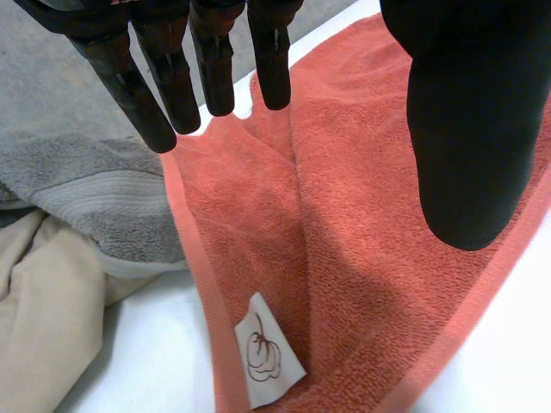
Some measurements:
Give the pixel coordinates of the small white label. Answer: (268, 353)
